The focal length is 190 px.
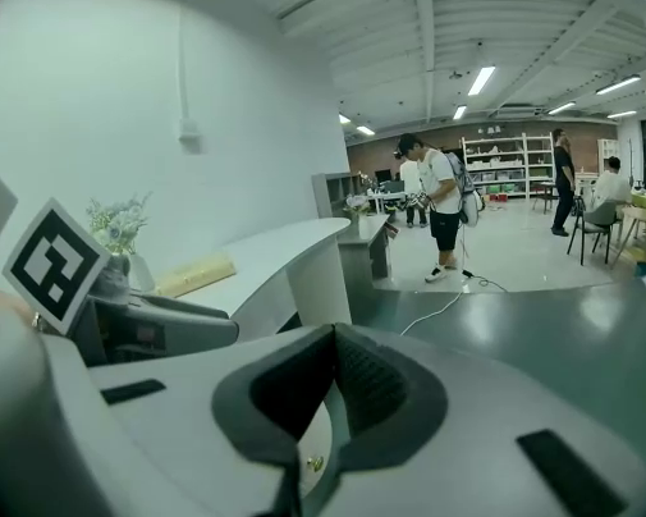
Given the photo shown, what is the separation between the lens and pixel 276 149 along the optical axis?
117.8 cm

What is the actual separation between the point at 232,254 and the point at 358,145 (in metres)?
5.112

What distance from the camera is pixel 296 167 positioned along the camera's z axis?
1365mm

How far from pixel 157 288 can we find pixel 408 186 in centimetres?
394.5

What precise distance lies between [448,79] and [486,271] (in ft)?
11.074

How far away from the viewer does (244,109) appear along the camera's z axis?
35.82 inches

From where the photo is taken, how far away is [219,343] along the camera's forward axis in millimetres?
169

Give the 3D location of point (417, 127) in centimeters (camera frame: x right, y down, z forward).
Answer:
(258.8, -353.4, 417.9)

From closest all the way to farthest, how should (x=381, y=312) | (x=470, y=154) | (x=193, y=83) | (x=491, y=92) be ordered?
(x=193, y=83), (x=381, y=312), (x=491, y=92), (x=470, y=154)

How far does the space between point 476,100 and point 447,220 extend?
13.670 ft

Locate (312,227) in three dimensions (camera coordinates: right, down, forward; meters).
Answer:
(-0.050, -0.151, 0.925)

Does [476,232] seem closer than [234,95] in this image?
No

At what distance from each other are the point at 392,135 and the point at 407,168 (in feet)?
5.772

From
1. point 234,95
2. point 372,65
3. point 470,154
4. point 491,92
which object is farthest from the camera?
point 470,154

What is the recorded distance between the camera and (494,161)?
379.0cm

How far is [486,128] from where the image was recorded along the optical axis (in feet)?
11.603

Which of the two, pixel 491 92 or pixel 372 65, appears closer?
pixel 372 65

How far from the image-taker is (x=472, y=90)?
6.050ft

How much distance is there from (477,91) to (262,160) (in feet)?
11.684

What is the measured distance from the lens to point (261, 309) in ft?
3.852

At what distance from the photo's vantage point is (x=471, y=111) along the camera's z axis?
344.7 centimetres

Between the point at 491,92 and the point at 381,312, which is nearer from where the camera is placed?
the point at 381,312

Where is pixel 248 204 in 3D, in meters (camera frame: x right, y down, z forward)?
(-0.423, -0.299, 1.029)
